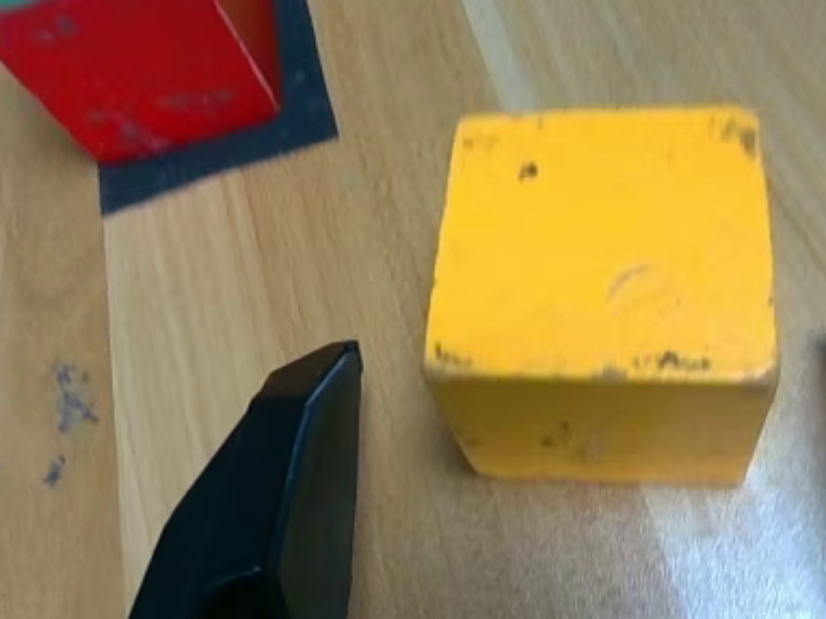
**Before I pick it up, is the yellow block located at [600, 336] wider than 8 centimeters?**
No

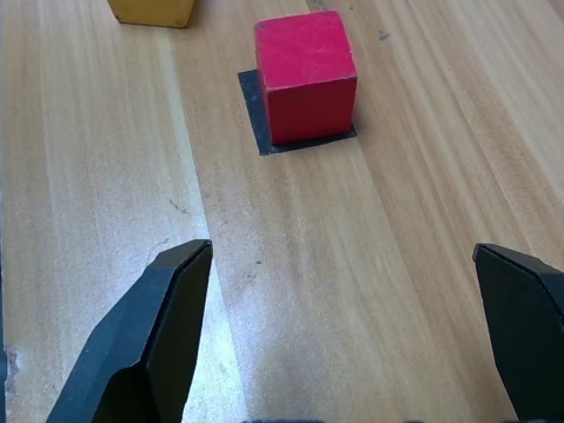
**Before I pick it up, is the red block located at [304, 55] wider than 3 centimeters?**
Yes

